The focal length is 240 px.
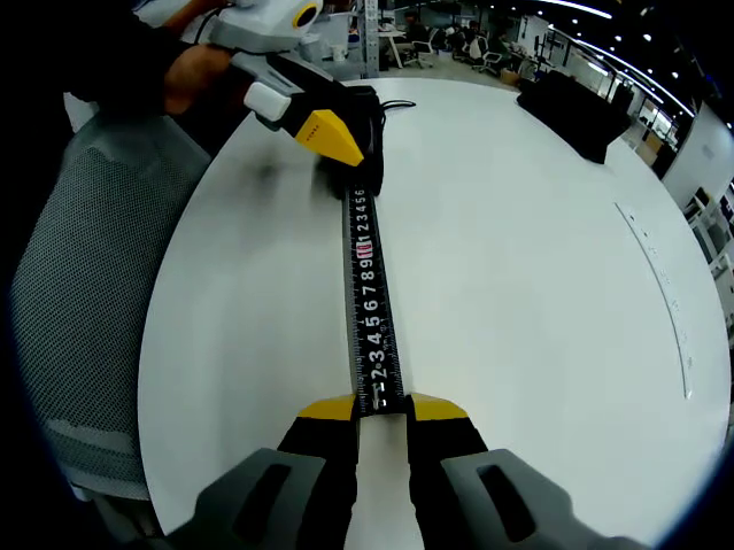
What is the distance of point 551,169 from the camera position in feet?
0.749

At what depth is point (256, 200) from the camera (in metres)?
0.216

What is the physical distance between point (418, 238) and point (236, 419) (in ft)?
0.588

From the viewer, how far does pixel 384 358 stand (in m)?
0.122

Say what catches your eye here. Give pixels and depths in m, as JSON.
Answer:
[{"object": "blade", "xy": [364, 287], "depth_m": 0.145}]

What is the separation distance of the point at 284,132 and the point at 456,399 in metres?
0.370

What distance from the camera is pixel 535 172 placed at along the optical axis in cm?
22.2

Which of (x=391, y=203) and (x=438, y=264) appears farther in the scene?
(x=391, y=203)

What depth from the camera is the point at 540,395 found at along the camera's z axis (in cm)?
11.1

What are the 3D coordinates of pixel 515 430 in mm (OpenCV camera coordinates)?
(88, 92, 104)

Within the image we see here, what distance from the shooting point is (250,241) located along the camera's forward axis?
18.8cm

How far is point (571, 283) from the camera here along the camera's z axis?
0.487ft

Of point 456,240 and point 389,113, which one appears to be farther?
point 389,113

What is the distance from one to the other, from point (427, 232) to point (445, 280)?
43 millimetres

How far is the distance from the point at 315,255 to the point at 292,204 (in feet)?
0.213

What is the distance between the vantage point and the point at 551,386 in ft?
0.370

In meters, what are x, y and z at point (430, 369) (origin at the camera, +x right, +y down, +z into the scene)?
(0.036, 0.054, 0.130)

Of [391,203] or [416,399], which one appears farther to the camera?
[391,203]
